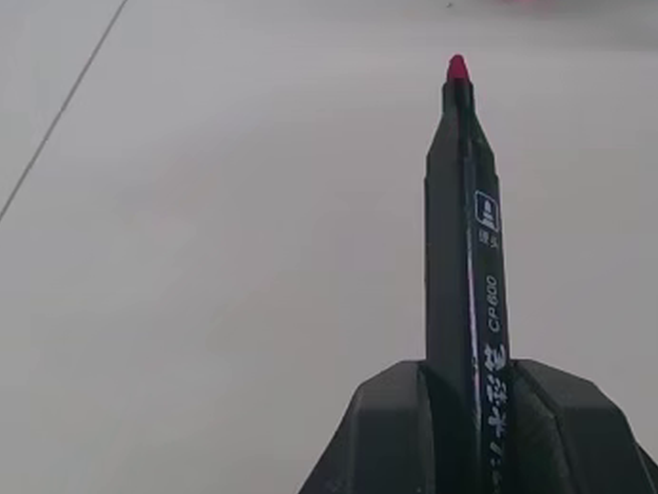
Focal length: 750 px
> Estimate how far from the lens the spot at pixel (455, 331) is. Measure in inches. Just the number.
3.6
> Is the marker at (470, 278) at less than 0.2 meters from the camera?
yep
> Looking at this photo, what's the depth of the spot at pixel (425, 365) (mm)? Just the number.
95
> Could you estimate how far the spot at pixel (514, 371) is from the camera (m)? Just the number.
0.091
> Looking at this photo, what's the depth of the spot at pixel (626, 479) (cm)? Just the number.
6.4
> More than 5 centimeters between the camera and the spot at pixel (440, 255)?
yep
